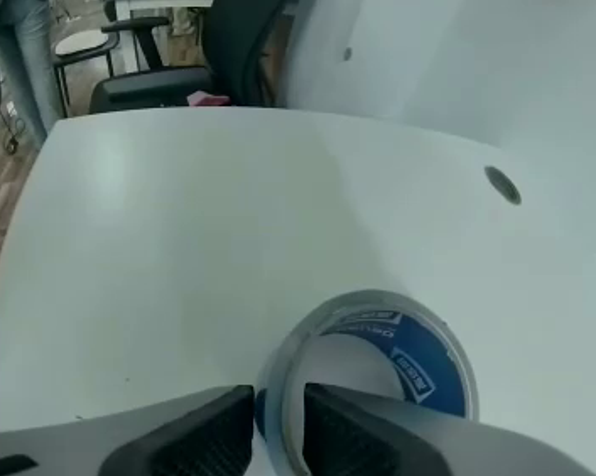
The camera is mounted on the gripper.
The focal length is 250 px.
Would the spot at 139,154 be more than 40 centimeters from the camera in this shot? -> no
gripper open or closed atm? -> It's partly open, with a gap between the fingertips.
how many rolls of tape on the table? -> Just one
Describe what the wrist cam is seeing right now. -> The gripper is over a white table, with its two dark fingertips at the near rim of a roll of tape that has a blue inner core. The rest of the tabletop is mostly clear. Beyond the far edge there's a black office chair, and someone's legs are visible at the upper left.
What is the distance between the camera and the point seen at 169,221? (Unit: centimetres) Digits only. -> 16.1
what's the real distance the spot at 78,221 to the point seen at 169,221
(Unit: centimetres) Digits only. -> 6.8
